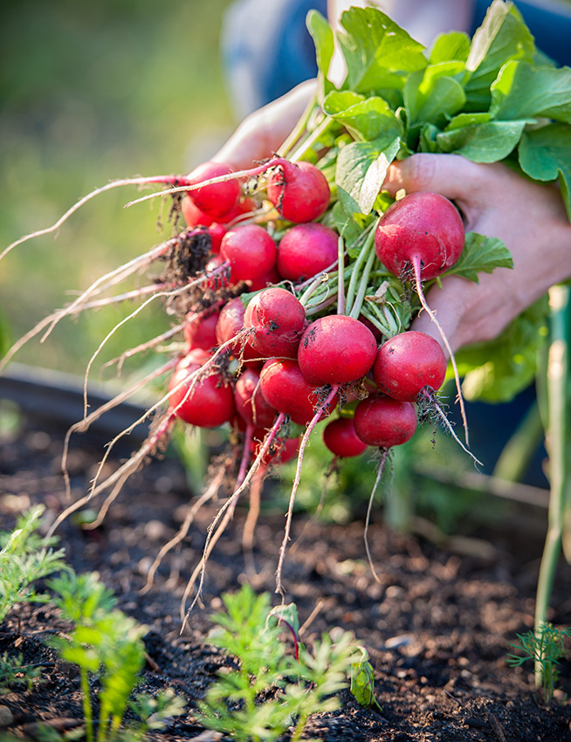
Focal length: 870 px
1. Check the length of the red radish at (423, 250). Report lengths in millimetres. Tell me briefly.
Judging from the image, the red radish at (423, 250) is about 105 millimetres long.
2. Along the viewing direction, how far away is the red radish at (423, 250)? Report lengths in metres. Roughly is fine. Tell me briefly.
From the lens, the red radish at (423, 250) is about 0.36 metres away.
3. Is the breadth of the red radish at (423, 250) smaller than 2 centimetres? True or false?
False.
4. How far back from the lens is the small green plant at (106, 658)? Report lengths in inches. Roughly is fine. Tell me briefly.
Looking through the camera, the small green plant at (106, 658) is about 12 inches away.
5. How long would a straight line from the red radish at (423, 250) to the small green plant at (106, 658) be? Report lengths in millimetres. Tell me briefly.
Straight-line distance, the red radish at (423, 250) to the small green plant at (106, 658): 198 millimetres.
